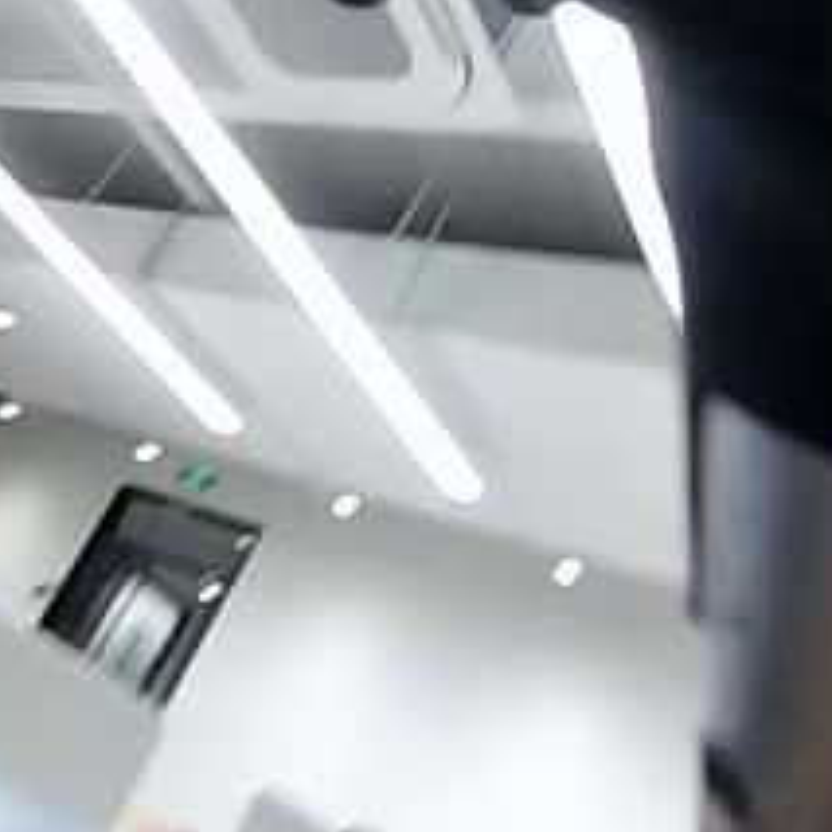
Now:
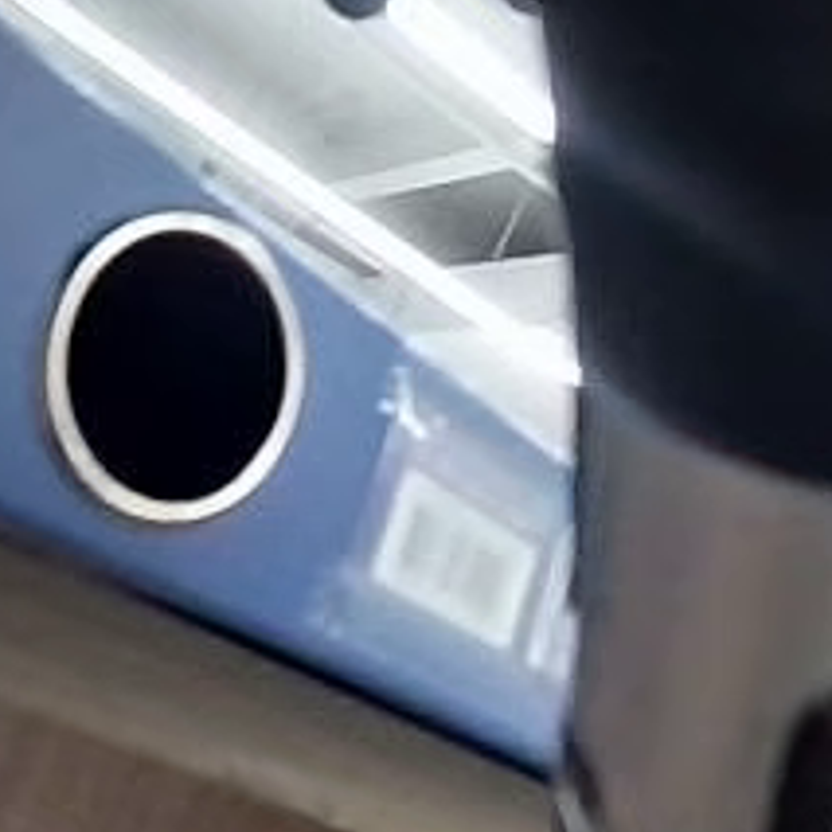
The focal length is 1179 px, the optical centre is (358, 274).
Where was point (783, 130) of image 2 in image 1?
on the gripper
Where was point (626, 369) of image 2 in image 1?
on the gripper
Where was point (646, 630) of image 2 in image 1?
on the gripper
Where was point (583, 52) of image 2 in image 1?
on the gripper
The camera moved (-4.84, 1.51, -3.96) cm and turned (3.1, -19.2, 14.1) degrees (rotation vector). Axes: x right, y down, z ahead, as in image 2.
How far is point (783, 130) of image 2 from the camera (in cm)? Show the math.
Same point in image 1: it moves with the camera, so can't triangulate
Depth ≈ 6.0 cm
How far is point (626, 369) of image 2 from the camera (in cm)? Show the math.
Same point in image 1: it moves with the camera, so can't triangulate
Depth ≈ 7.4 cm
